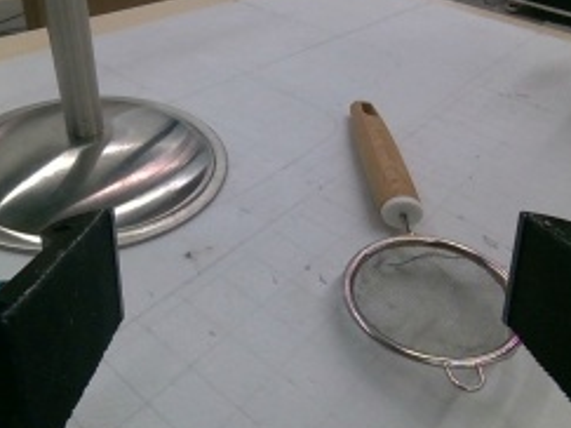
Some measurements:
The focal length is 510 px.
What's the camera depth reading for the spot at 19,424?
6.6 cm or so.
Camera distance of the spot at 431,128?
It's roughly 34.7 cm from the lens.
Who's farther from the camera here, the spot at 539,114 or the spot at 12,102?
The spot at 539,114 is the farther one.
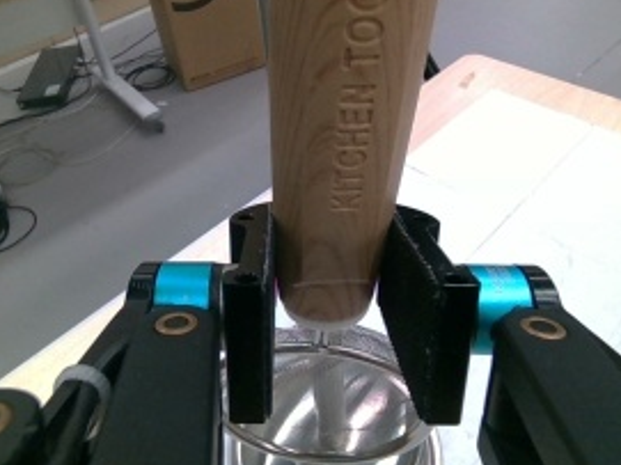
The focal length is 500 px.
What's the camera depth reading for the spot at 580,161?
55.2 cm or so.
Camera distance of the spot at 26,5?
It's roughly 153.9 cm from the lens.
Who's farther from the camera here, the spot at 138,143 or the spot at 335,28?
The spot at 138,143 is the farther one.
